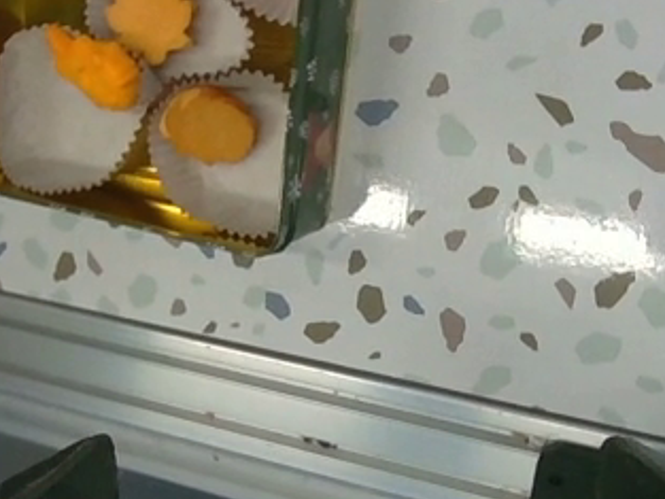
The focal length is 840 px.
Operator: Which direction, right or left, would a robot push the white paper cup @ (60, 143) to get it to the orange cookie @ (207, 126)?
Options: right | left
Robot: right
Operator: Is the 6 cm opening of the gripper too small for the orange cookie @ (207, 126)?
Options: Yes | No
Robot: No
